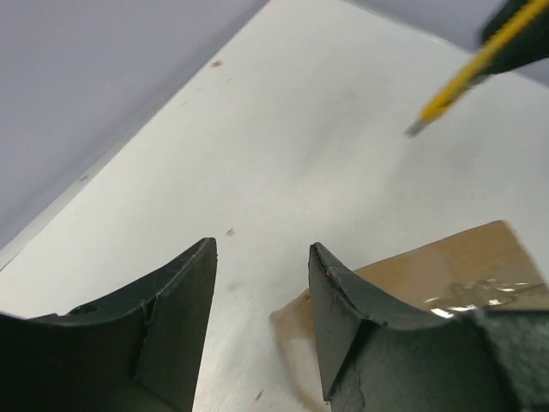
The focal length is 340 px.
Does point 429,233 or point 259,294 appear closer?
point 259,294

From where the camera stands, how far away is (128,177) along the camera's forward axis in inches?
19.07

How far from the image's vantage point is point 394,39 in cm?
65.3

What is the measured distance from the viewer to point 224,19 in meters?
0.585

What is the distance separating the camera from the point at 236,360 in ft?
1.282

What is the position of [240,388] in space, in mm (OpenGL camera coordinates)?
(-36, -202, -379)

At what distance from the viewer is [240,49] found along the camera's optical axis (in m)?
0.611

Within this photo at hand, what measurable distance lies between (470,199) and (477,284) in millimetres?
343

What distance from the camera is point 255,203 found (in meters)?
0.480

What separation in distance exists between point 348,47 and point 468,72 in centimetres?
46.4

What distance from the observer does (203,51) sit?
0.576 meters

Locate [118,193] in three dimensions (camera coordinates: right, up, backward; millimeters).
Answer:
(-216, 23, -472)

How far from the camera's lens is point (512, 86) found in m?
0.622

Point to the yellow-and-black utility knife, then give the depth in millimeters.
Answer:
(463, 77), 226 millimeters

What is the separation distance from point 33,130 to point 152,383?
1.312 feet

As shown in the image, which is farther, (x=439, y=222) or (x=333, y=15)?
(x=333, y=15)

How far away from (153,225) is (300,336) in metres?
0.240

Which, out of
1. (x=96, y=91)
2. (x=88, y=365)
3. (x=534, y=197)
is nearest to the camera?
(x=88, y=365)
